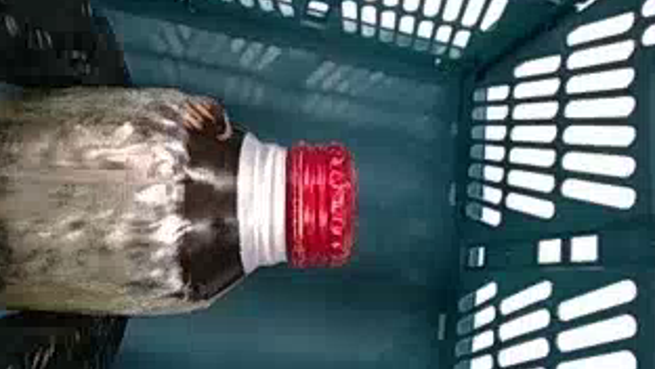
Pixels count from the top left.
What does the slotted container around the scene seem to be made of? It seems to be made of plastic.
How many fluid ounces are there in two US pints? 32 fluid ounces
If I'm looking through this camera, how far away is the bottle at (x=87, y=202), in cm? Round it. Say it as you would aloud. Twelve centimetres.
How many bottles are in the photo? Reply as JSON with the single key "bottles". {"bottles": 1}
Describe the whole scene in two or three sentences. A bottle with a red cap and a white neck lies sideways across the view, inside or above a teal crate. The crate's sides have rows of rounded slots with bright light coming through. Dark, textured gripper fingers show at the left edge, above and below the bottle.
